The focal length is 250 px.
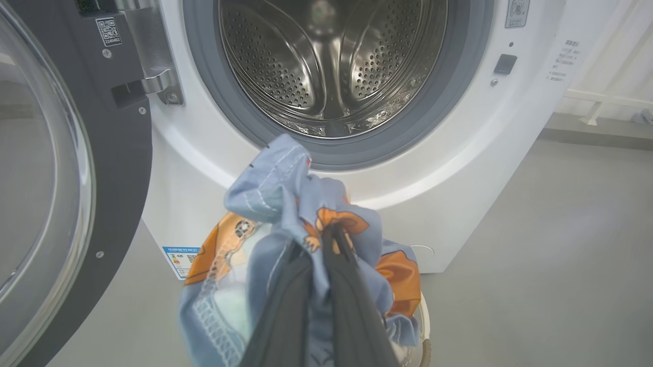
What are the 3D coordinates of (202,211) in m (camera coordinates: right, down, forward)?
(-0.184, 0.051, 0.375)

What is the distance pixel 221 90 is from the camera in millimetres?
282

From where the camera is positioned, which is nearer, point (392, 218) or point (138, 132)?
point (138, 132)

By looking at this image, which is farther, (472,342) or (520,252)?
(520,252)

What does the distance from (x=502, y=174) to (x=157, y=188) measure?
505mm

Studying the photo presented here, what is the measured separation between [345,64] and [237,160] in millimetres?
364

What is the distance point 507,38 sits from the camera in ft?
0.89

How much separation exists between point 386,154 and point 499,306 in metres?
0.45

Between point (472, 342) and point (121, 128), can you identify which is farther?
point (472, 342)

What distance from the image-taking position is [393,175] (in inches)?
15.27

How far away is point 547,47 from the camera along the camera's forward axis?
0.880 ft

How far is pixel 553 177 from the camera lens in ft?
3.05

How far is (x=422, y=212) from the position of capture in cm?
42.5

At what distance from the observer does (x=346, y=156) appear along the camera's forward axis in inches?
14.15

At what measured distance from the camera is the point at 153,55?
239mm

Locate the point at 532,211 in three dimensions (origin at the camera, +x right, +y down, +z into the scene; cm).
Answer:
(64.4, 10.5, 76.9)

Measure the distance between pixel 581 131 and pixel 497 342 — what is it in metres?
1.23

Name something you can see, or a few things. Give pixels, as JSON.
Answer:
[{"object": "clothes", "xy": [285, 173]}]
